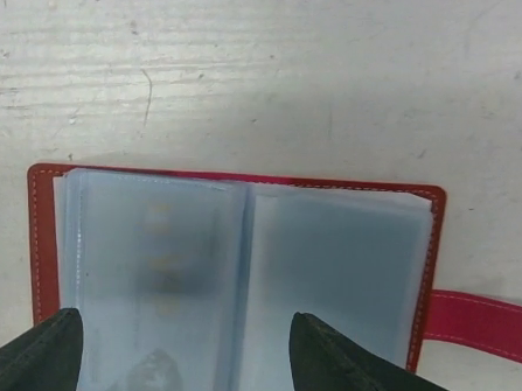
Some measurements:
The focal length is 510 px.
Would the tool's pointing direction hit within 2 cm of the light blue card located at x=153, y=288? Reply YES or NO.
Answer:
NO
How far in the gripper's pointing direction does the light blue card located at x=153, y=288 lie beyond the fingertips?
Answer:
36 mm
